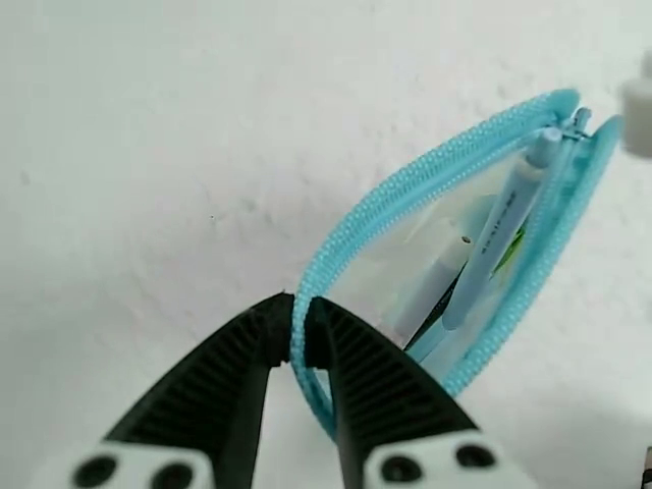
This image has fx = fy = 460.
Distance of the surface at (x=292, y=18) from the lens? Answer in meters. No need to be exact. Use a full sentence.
The distance between the lens and the surface at (x=292, y=18) is 0.34 m.

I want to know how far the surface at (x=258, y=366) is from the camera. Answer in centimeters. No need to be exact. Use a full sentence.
The distance from the camera to the surface at (x=258, y=366) is 11 cm.

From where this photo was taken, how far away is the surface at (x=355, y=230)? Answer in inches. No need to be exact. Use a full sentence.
The distance from the camera to the surface at (x=355, y=230) is 5 in.

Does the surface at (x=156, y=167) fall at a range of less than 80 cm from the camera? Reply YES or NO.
YES

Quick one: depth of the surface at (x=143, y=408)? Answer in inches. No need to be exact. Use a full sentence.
Relative to the camera, the surface at (x=143, y=408) sits at a depth of 3 in.

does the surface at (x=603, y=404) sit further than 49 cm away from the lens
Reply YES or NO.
NO

